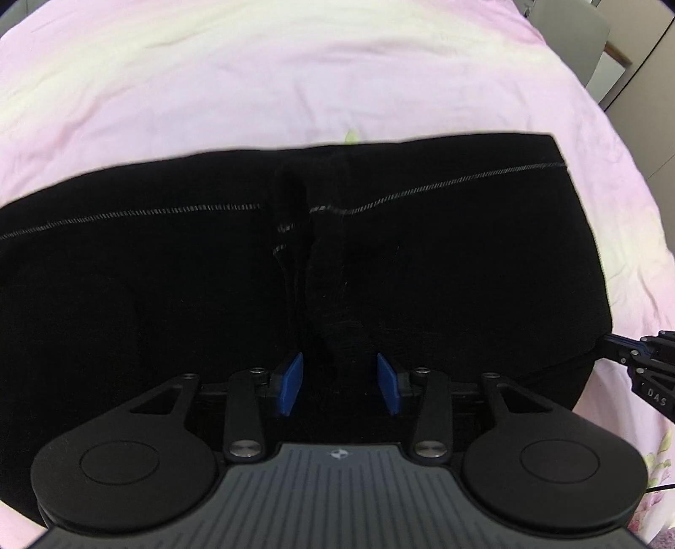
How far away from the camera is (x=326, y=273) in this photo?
0.496 feet

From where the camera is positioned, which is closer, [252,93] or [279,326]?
[279,326]

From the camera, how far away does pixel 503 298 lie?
0.171 metres

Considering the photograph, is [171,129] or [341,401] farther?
[171,129]

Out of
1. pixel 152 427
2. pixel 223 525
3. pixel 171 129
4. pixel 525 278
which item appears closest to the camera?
pixel 223 525

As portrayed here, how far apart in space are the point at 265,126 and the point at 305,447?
0.757 ft

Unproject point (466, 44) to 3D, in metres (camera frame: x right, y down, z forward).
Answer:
(0.190, -0.344, 0.334)

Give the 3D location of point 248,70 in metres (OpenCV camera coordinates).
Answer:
(-0.085, -0.201, 0.244)

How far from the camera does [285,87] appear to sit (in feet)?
0.791

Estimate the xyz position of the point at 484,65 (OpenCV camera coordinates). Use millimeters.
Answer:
(201, -291, 318)

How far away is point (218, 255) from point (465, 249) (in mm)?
141

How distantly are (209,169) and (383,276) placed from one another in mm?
121

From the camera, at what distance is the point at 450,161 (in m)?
0.180

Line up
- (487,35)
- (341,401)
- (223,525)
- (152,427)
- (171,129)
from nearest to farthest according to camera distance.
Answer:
(223,525) → (152,427) → (341,401) → (171,129) → (487,35)

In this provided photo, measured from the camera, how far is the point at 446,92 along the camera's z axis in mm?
275

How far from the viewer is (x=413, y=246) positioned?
17.0 cm

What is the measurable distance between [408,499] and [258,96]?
11.22 inches

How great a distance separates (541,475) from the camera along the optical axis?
0.044 meters

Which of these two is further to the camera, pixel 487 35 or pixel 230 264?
pixel 487 35

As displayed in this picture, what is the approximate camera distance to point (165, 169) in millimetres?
168

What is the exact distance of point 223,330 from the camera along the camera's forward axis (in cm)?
15.4

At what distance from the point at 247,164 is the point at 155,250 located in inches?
2.95
